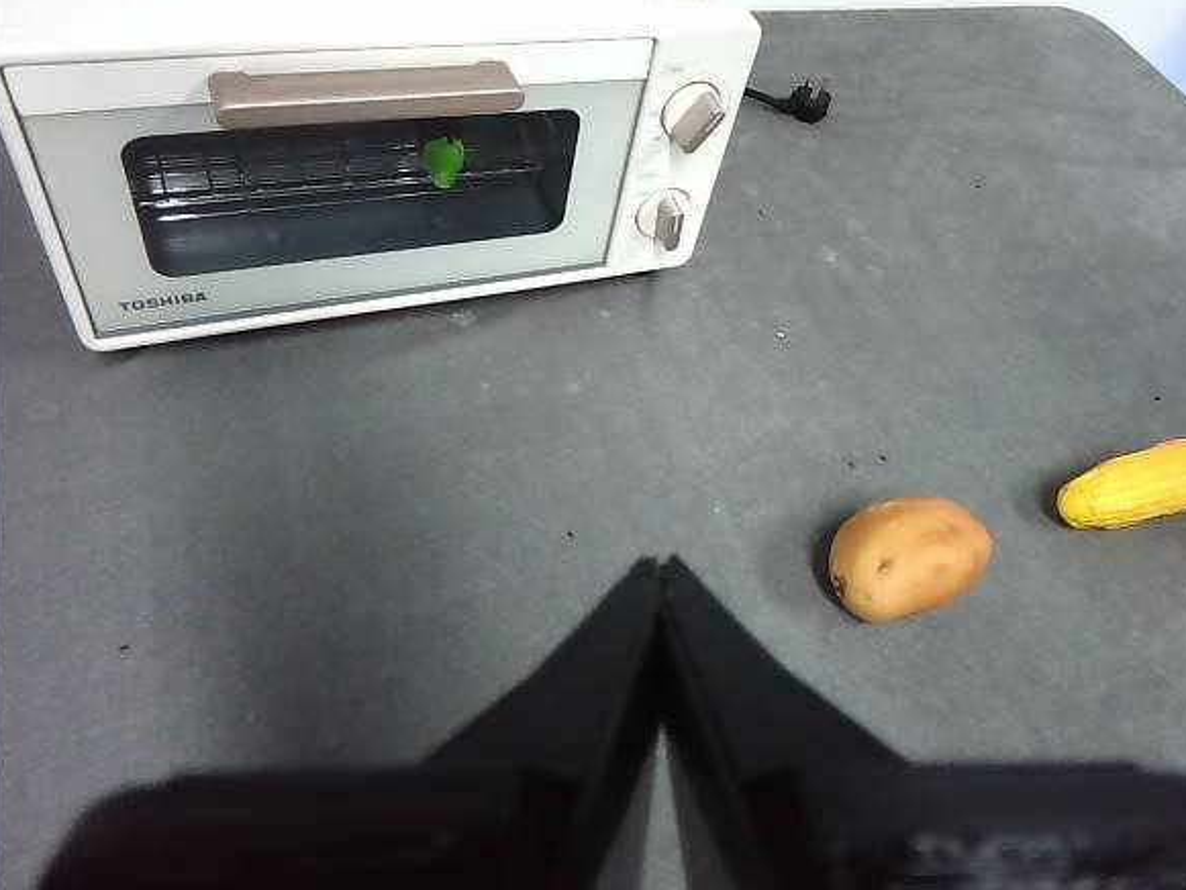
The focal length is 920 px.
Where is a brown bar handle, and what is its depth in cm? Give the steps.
Position in the image: (476, 88)
Opposite edges: (213, 100), (521, 88)
Apparent size = sqrt((521 - 213)^2 + (100 - 88)^2) = 308 px
Real size ≈ 13.0 cm
Depth = focal length * real size / apparent size = 920 * 13.0 / 308 = 38.8 cm
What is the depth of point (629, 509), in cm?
53.2
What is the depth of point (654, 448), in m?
0.564
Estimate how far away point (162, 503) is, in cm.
47.4
